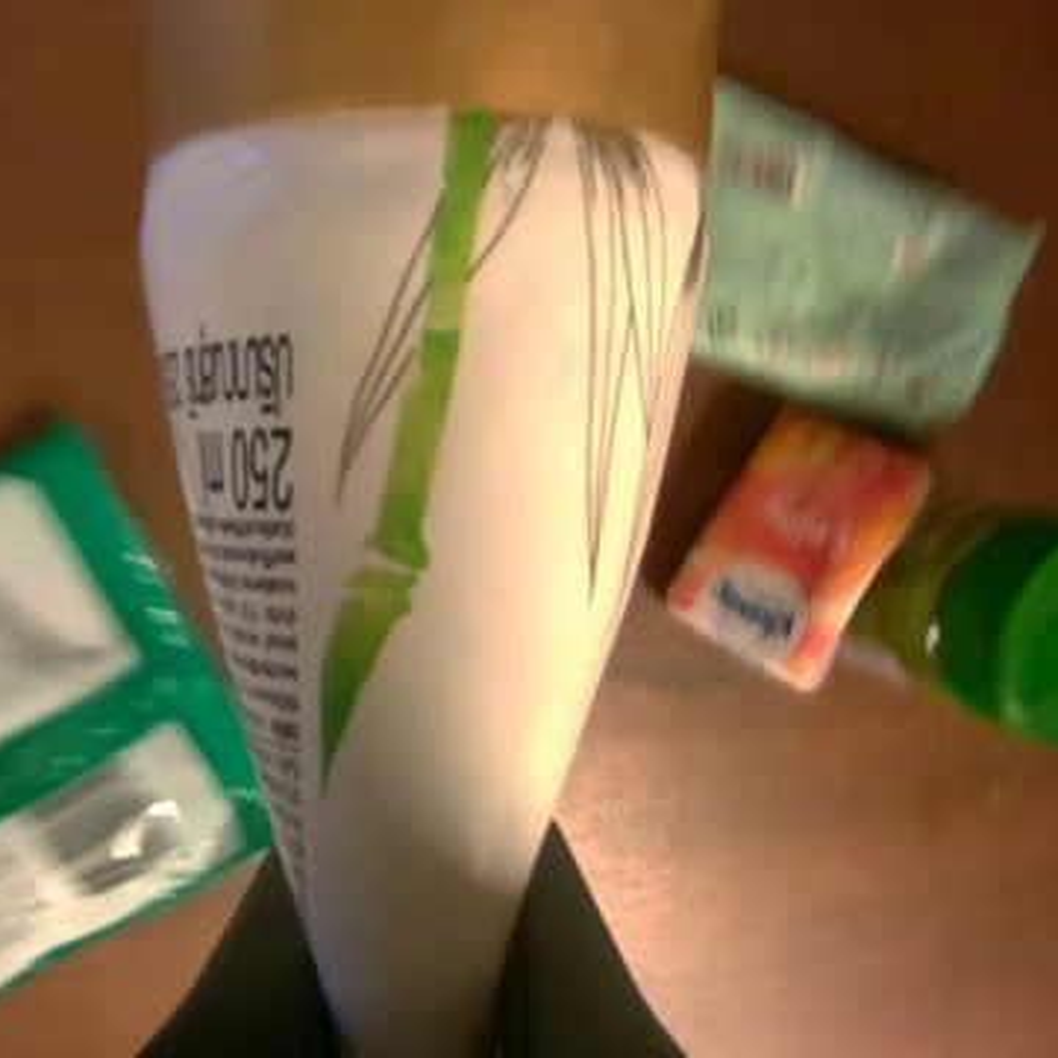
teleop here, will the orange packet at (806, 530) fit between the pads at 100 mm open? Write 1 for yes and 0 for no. 1
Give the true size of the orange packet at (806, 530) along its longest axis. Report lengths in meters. around 0.080 m
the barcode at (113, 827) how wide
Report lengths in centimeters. My estimate is 3.1 cm.
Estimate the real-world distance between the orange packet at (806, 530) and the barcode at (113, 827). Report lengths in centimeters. 22.4 cm
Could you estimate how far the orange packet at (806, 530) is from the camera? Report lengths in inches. Around 11.5 in.
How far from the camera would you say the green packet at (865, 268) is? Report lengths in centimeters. Looks like 29.3 cm.
